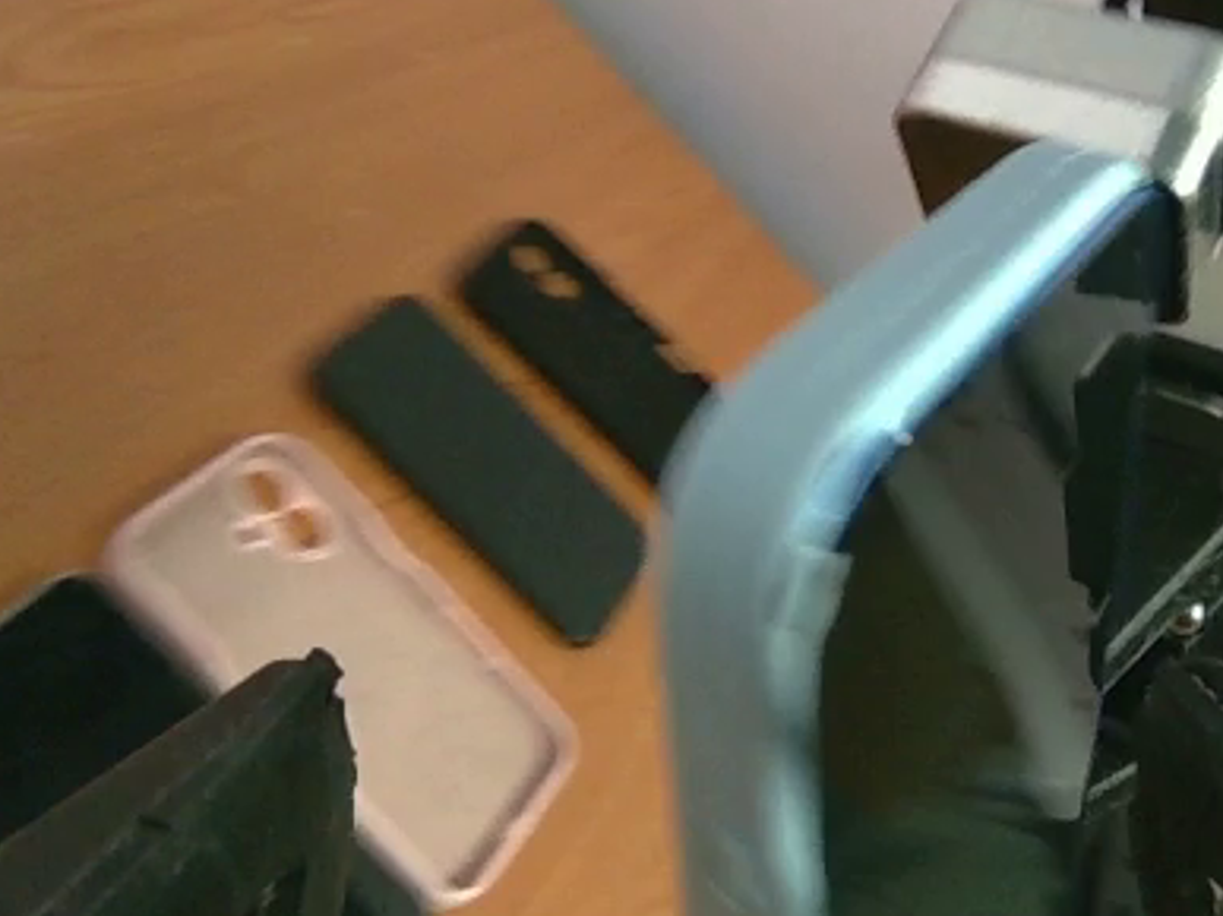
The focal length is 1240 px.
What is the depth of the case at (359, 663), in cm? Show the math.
Physical size ≈ 15.6 cm
Opposite edges: (181, 486), (528, 832)
Size in pixels = √((528 − 181)² + (832 − 486)²) = 490 px
Distance = focal length × physical size ÷ size in pixels = 1240 × 15.6 ÷ 490 = 39.5 cm
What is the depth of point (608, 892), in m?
0.405
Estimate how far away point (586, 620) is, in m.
0.460
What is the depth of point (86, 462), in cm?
37.5
